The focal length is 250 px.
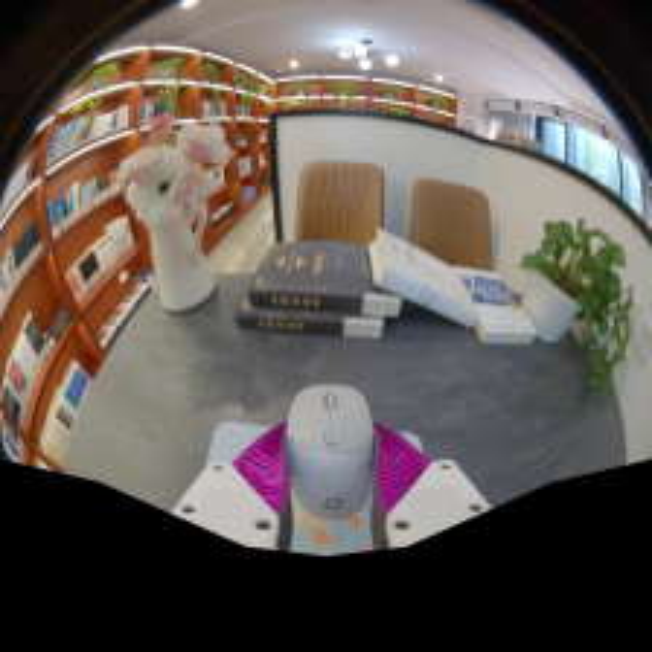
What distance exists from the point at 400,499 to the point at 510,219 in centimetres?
124.5

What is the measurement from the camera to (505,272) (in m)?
0.960

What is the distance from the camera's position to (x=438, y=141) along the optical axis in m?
0.951

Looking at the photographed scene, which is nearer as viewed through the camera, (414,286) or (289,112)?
(414,286)

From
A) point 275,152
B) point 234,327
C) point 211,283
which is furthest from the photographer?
point 275,152

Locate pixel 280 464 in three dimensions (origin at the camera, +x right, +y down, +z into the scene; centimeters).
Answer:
(-2.0, 6.1, 9.9)

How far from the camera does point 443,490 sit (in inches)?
2.90

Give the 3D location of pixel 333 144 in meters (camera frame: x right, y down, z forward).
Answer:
(0.033, -0.908, 1.039)

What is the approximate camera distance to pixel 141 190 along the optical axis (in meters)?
0.250

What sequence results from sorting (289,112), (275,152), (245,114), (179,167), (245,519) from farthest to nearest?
(245,114)
(275,152)
(289,112)
(179,167)
(245,519)

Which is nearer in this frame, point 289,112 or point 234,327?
point 234,327

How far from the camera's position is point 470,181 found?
1.065 m

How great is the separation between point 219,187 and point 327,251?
2664 millimetres

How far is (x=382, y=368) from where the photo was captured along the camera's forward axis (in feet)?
1.172

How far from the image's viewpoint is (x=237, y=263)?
2173 millimetres

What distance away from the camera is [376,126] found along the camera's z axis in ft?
3.126

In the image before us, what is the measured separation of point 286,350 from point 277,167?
1175mm

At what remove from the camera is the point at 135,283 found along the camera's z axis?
151.6cm

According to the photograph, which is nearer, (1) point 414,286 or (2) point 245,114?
(1) point 414,286

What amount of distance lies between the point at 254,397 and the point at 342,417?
22.6 centimetres

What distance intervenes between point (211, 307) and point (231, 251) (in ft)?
7.020

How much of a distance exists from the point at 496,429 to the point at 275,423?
30.2 cm

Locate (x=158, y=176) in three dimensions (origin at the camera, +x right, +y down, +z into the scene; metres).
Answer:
(-0.239, -0.212, 0.251)
